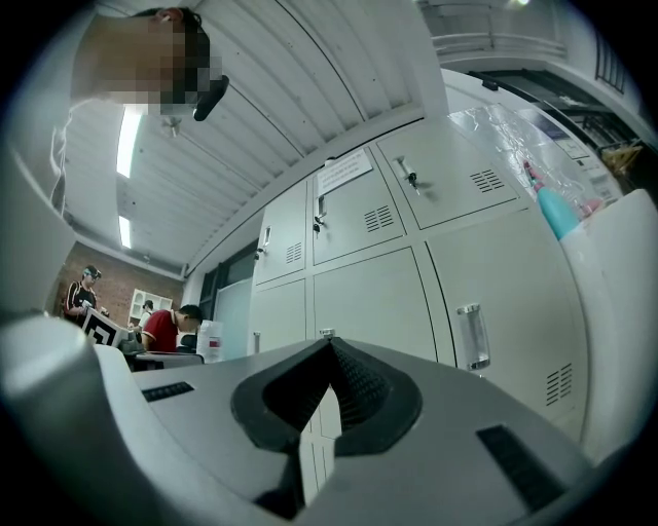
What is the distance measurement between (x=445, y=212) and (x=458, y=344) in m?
0.269

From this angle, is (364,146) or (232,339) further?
(232,339)

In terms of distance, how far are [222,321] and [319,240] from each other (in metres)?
2.662

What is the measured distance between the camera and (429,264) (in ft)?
0.912

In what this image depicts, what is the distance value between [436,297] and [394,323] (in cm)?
9.4

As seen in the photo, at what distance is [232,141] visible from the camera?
1182 millimetres

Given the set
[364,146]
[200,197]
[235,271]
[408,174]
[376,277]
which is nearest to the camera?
[376,277]

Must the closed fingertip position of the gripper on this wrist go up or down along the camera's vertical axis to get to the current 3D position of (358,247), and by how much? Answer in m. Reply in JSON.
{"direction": "up", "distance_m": 0.090}

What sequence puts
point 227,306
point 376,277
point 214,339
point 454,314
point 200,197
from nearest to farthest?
point 454,314 < point 376,277 < point 214,339 < point 200,197 < point 227,306

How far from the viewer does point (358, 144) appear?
1.223 meters

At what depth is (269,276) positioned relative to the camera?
541 mm

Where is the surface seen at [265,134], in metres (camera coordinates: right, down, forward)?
(-0.621, -1.246, 1.199)

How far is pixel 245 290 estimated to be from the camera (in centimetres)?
204.6

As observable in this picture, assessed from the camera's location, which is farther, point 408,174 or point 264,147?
point 264,147

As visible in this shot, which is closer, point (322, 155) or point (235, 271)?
point (322, 155)

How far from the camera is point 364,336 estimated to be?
0.300 m

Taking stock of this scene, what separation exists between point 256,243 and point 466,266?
246.5 centimetres

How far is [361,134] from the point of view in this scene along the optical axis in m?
1.166

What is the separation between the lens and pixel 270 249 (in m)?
0.600

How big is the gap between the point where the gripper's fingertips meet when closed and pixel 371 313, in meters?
0.231

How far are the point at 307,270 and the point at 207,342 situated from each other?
1594mm

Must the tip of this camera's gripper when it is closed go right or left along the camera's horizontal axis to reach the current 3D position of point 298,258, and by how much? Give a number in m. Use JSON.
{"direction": "left", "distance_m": 0.092}

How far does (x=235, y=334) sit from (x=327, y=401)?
2151 mm

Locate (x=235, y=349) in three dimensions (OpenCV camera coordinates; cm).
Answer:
(-126.8, 119.6, 175.6)

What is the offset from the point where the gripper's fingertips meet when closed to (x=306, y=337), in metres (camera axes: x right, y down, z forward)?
(-0.051, 0.140, 0.264)

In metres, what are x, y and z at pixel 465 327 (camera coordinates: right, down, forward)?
(0.234, 0.113, 0.206)

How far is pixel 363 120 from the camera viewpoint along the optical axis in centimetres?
116.6
